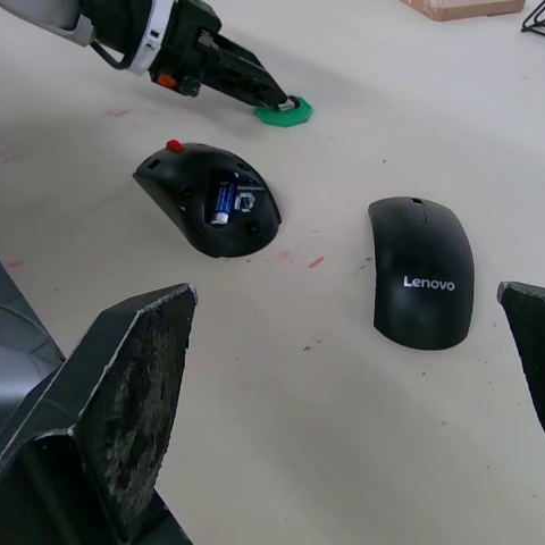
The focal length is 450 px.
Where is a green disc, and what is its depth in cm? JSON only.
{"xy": [296, 116], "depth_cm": 36.8}
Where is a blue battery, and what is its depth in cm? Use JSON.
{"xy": [228, 187], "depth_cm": 26.0}
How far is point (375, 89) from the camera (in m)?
0.420
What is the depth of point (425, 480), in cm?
18.3
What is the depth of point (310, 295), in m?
0.251
